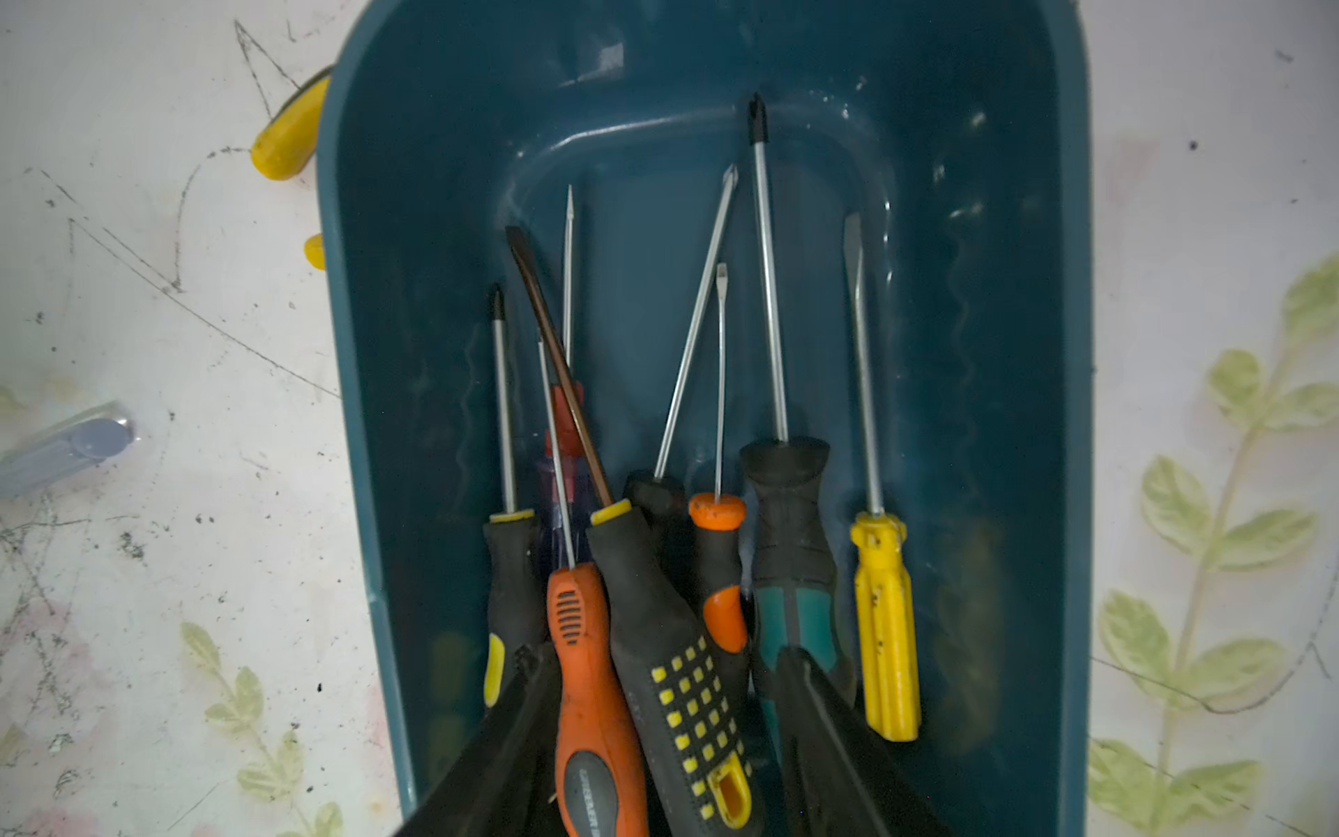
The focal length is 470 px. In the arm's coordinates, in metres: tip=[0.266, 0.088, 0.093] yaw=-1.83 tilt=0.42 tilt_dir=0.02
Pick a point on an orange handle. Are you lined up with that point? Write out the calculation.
Orange handle: at (602, 780)
Going straight down, the gripper lands at: (688, 561)
Gap right in the picture ≈ -0.022 m
Gap up in the picture ≈ -0.050 m
Picture right, in the arm's axes = (cos(yaw), sin(yaw)) = (cos(-1.83), sin(-1.83)) = (-0.256, -0.967)
Picture up, in the arm's axes = (-sin(yaw), cos(yaw)) = (0.967, -0.256)
Move = gap right × picture right + gap up × picture up = -0.022 × (-0.256, -0.967) + (-0.050) × (0.967, -0.256) = (-0.043, 0.034) m
Goal = tip + move = (0.266, 0.088) + (-0.043, 0.034) = (0.223, 0.122) m
Distance to move = √((-0.043)² + 0.034²) = 0.055 m
Lined up (within 0.02 m)? 0.055 ≥ 0.02, so no
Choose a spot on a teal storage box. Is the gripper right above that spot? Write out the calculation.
Teal storage box: at (490, 102)
Going straight down, the gripper lands at: (688, 561)
Gap right in the picture ≈ -0.059 m
Gap up in the picture ≈ 0.134 m
Picture right, in the arm's axes = (cos(yaw), sin(yaw)) = (cos(-1.83), sin(-1.83)) = (-0.256, -0.967)
Picture up, in the arm's axes = (-sin(yaw), cos(yaw)) = (0.967, -0.256)
Move = gap right × picture right + gap up × picture up = -0.059 × (-0.256, -0.967) + 0.134 × (0.967, -0.256) = (0.145, 0.023) m
Goal = tip + move = (0.266, 0.088) + (0.145, 0.023) = (0.411, 0.111) m
Distance to move = √(0.145² + 0.023²) = 0.147 m
Lined up (within 0.02 m)? 0.147 ≥ 0.02, so no
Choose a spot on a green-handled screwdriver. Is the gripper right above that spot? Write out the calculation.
Green-handled screwdriver: at (783, 463)
Going straight down, the gripper lands at: (688, 561)
Gap right in the picture ≈ 0.029 m
Gap up in the picture ≈ 0.034 m
Picture right, in the arm's axes = (cos(yaw), sin(yaw)) = (cos(-1.83), sin(-1.83)) = (-0.256, -0.967)
Picture up, in the arm's axes = (-sin(yaw), cos(yaw)) = (0.967, -0.256)
Move = gap right × picture right + gap up × picture up = 0.029 × (-0.256, -0.967) + 0.034 × (0.967, -0.256) = (0.025, -0.037) m
Goal = tip + move = (0.266, 0.088) + (0.025, -0.037) = (0.291, 0.051) m
Distance to move = √(0.025² + (-0.037)²) = 0.045 m
Lined up (within 0.02 m)? 0.045 ≥ 0.02, so no
